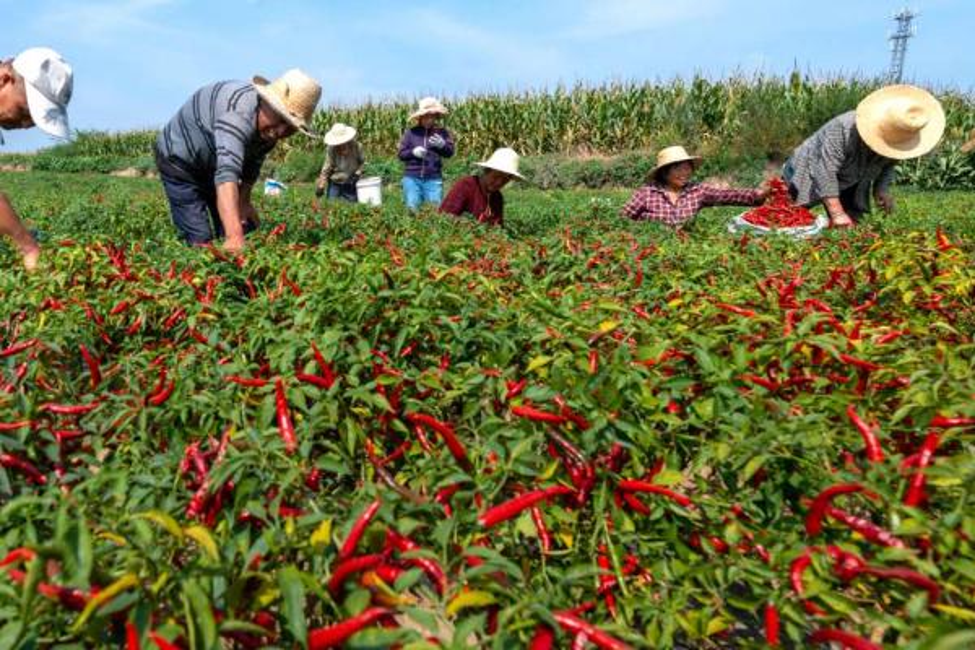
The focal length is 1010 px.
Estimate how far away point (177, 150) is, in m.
3.116
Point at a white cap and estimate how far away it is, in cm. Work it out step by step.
Location: (47, 88)
Edges: (36, 47), (62, 138)
Size in the image = √((62 − 36)² + (138 − 47)²) = 95 px
Actual size ≈ 23.1 cm
Depth = focal length × actual size ÷ size in the image = 1010 × 23.1 ÷ 95 = 245.6 cm
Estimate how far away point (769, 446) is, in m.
1.634
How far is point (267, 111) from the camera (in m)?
3.015
